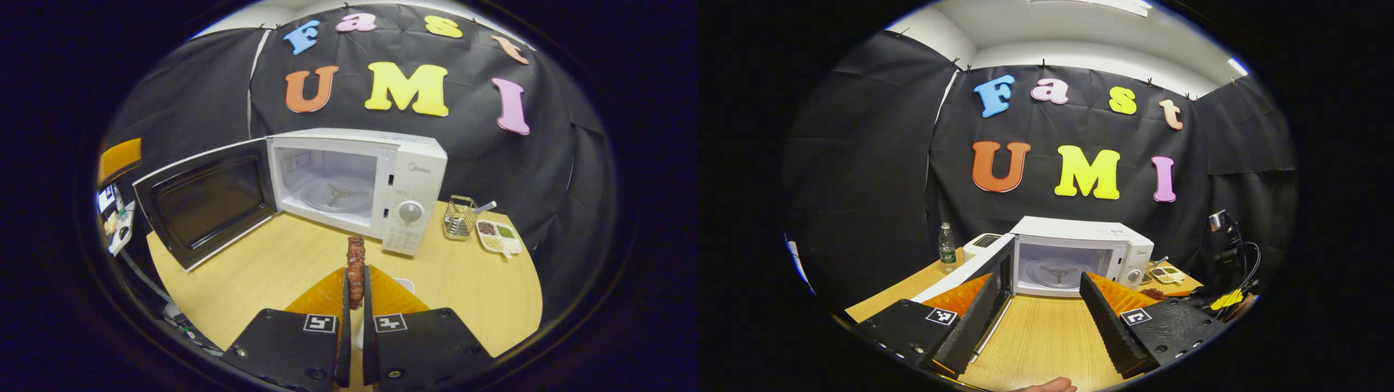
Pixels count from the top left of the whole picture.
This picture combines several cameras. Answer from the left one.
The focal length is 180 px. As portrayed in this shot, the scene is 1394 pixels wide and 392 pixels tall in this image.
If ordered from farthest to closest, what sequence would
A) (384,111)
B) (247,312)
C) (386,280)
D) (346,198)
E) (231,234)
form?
(384,111), (346,198), (231,234), (247,312), (386,280)

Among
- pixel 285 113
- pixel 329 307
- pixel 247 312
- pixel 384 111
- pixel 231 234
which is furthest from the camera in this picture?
pixel 285 113

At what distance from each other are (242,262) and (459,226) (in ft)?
1.84

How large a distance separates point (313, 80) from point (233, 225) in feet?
2.59

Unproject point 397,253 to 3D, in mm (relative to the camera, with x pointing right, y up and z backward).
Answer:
(105, -139, -372)

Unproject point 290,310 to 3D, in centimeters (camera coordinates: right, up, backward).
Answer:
(-3.4, -7.0, -7.4)

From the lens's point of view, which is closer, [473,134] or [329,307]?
[329,307]

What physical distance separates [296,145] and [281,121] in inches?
23.89

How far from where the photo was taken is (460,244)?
0.39m

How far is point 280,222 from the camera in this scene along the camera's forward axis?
0.46 meters

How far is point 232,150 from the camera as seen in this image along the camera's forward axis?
1.050ft

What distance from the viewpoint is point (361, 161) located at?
0.61 m

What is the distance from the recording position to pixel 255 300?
0.23 meters

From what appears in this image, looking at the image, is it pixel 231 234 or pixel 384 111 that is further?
pixel 384 111

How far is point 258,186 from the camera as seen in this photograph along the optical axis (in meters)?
0.42

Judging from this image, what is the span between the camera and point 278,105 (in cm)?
76.9

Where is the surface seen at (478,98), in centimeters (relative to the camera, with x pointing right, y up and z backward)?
(52.2, 46.9, -44.8)

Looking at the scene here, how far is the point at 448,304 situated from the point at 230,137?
1.22 m

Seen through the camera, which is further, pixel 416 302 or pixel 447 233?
pixel 447 233

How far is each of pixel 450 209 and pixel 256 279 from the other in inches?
21.31

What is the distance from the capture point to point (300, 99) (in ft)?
2.35

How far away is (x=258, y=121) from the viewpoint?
857 mm

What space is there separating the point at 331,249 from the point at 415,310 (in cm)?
32.0
